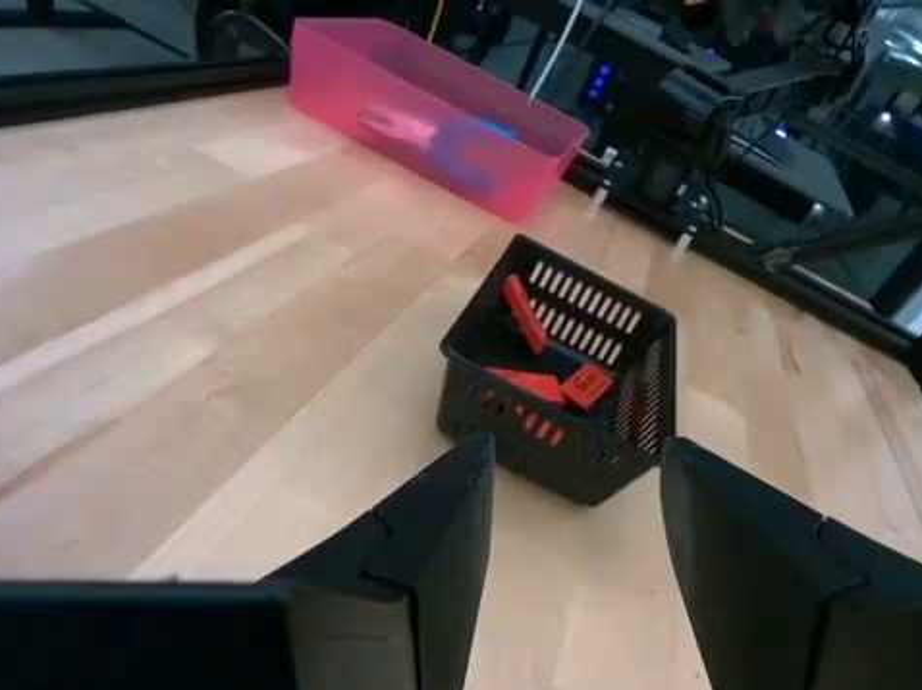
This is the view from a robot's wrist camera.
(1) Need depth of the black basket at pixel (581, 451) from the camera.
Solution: It's about 10.9 inches away.
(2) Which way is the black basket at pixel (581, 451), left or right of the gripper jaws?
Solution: The black basket at pixel (581, 451)? right.
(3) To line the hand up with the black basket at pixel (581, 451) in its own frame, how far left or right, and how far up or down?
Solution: You'd move 0.7 inches to the right and 3.2 inches down.
